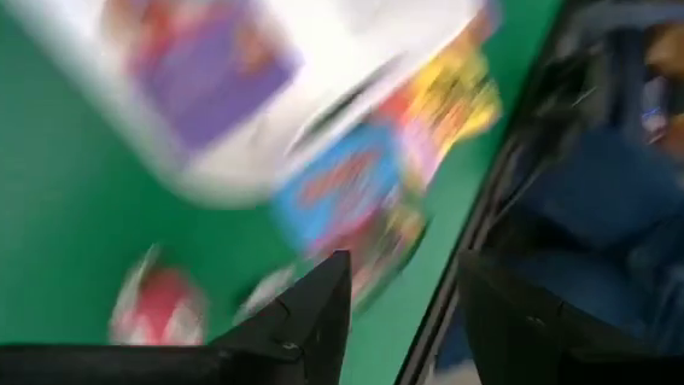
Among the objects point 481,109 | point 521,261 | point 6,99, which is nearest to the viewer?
point 6,99

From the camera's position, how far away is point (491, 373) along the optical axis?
78 mm

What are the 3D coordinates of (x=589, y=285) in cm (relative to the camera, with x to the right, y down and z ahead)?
(35.1, 13.2, 53.6)

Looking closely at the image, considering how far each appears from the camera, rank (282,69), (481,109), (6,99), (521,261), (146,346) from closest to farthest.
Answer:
(146,346) < (6,99) < (282,69) < (481,109) < (521,261)

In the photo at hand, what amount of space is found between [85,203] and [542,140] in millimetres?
268

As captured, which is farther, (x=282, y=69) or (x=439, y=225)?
(x=439, y=225)

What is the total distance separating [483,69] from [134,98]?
0.217m

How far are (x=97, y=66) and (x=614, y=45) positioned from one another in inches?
45.65

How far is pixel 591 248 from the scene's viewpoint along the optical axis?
0.604m

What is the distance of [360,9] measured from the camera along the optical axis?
0.211 m

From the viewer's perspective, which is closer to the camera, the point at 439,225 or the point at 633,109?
the point at 439,225

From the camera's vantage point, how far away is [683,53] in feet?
2.979

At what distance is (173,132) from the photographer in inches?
6.33

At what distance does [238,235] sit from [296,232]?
28mm

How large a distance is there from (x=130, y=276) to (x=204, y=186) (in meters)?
0.049

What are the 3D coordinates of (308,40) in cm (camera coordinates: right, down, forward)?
(-1.7, -7.6, 19.6)

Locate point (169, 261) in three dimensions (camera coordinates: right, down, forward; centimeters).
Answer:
(-7.6, 3.0, 17.4)

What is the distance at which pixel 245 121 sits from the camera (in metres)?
0.179

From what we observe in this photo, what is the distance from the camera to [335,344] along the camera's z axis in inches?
3.13

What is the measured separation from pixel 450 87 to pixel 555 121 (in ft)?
0.309

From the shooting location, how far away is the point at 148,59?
156 millimetres

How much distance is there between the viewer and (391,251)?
21.4 centimetres
